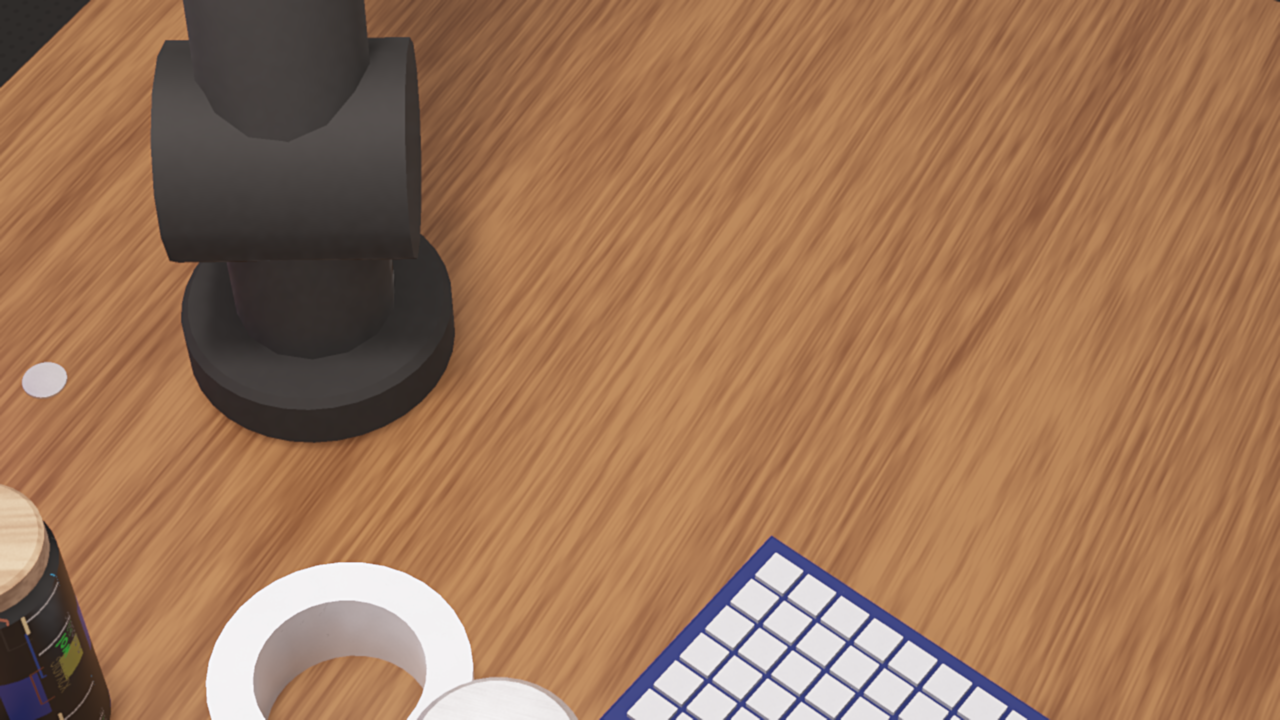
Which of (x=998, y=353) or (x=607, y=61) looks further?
(x=607, y=61)

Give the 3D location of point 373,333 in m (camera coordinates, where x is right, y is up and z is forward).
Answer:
(-0.132, 0.013, 1.105)

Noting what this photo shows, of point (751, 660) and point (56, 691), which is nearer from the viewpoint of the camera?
point (56, 691)

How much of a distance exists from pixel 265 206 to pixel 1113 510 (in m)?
0.434

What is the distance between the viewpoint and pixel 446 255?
3.892 ft

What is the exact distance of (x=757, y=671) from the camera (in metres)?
1.013

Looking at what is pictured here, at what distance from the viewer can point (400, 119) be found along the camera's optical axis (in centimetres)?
99.0

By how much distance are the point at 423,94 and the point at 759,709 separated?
1.448ft

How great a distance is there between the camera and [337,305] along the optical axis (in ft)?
3.513

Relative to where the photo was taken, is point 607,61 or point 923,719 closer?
point 923,719

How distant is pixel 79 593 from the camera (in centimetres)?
105.2

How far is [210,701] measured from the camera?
962 mm

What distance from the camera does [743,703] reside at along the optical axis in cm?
100.3

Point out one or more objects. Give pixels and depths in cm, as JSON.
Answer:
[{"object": "coin", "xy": [44, 380], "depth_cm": 112.8}]

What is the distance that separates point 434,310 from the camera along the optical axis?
3.664 feet

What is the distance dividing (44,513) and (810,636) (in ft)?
1.232

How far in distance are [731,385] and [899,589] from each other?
0.473ft

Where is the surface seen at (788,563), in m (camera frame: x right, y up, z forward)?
(0.070, -0.096, 1.046)
